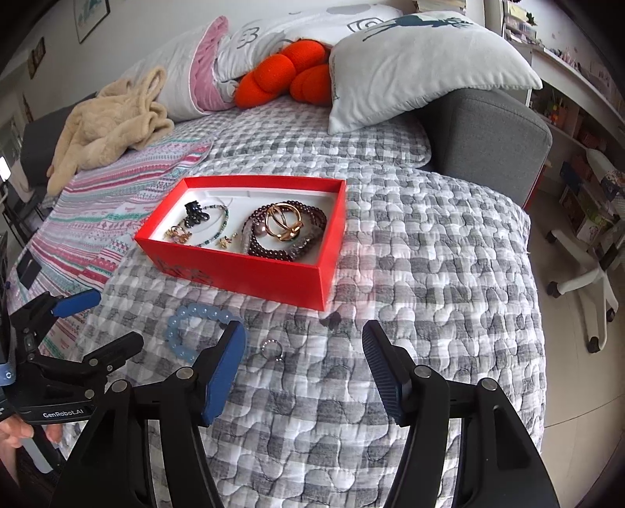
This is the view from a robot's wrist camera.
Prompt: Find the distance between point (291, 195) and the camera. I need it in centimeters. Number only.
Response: 20.9

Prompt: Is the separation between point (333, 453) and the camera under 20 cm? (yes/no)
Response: Yes

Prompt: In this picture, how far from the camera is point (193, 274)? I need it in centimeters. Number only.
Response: 20.3

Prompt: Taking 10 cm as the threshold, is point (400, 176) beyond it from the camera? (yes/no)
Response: Yes

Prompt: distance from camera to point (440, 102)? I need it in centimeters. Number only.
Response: 27.8

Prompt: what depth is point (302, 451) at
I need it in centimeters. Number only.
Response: 12.0

